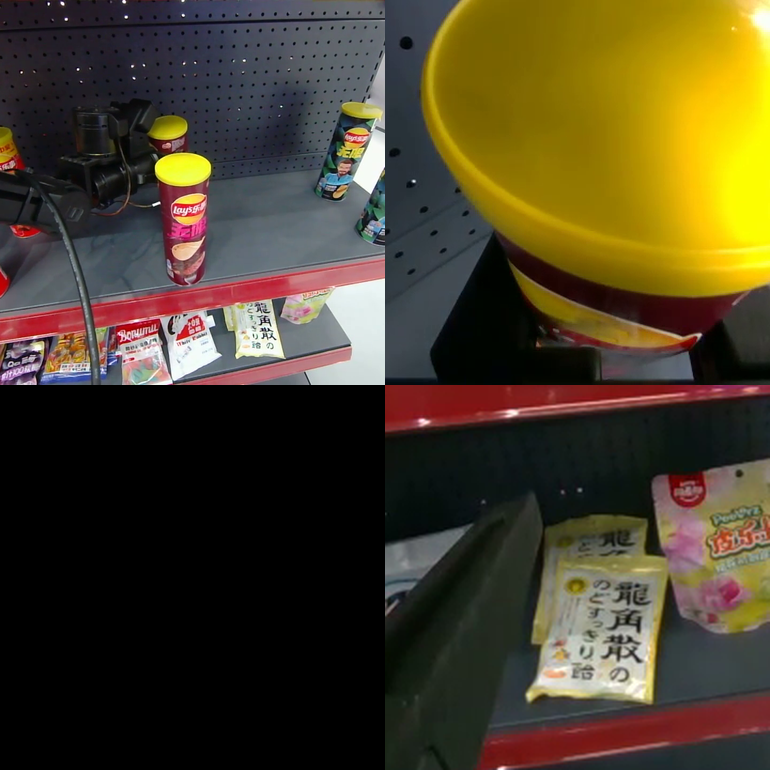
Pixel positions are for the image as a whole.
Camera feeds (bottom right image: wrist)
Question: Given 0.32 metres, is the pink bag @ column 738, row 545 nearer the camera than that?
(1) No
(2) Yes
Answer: 1

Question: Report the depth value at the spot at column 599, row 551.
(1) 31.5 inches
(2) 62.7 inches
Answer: 1

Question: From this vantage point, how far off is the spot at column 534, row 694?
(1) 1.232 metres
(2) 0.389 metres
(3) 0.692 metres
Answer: 3

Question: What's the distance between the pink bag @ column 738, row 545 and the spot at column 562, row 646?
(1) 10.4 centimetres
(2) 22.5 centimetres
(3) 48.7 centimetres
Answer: 2

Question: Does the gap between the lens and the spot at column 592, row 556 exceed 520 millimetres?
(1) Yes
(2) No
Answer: 1

